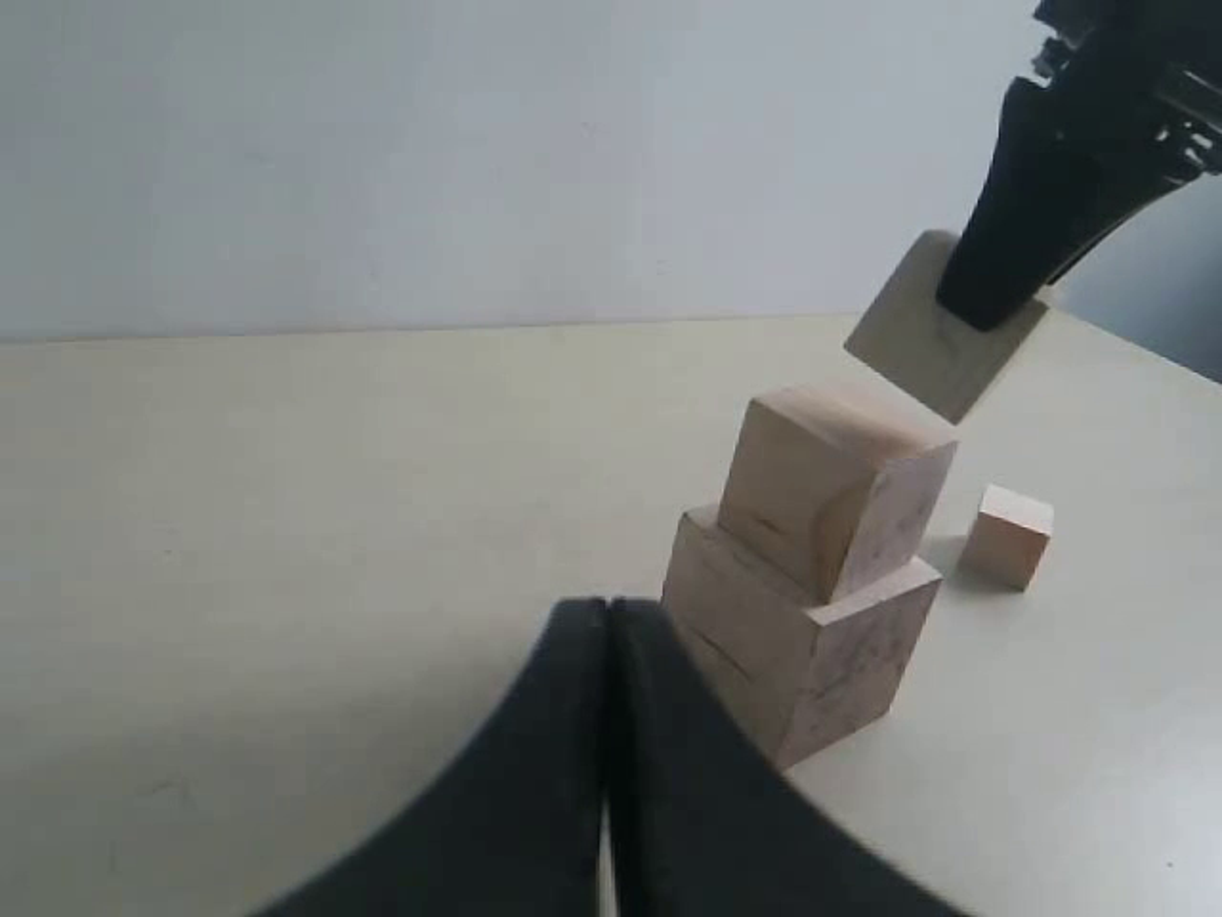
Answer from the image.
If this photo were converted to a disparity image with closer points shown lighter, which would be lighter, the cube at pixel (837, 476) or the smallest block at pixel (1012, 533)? The cube.
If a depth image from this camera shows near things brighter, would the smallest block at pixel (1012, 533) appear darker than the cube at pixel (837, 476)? Yes.
